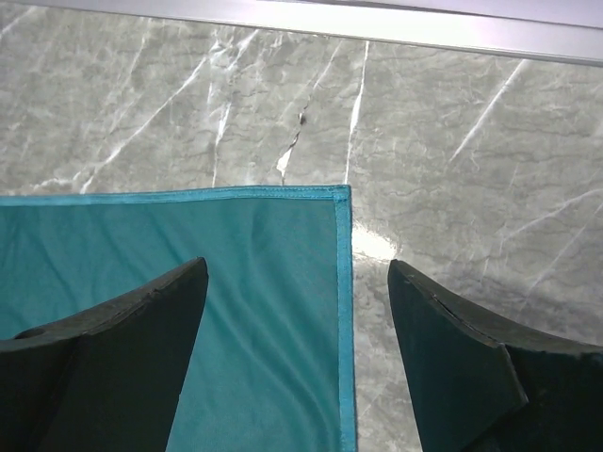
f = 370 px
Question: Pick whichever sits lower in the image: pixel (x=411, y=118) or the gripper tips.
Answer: the gripper tips

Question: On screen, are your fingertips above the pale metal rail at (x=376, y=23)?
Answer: no

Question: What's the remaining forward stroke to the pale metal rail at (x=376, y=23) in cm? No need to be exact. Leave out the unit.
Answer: 17

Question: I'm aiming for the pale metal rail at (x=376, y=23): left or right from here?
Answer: right

